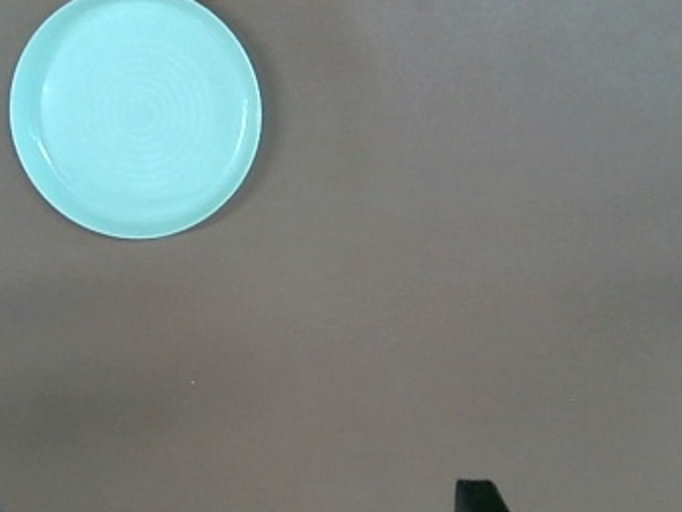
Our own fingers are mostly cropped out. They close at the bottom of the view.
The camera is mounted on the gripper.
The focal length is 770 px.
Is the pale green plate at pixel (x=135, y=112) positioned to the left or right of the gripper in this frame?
left
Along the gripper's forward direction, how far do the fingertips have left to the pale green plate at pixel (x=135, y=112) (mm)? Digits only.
422
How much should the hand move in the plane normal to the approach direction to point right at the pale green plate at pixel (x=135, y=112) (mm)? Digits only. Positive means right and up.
(-98, 97)
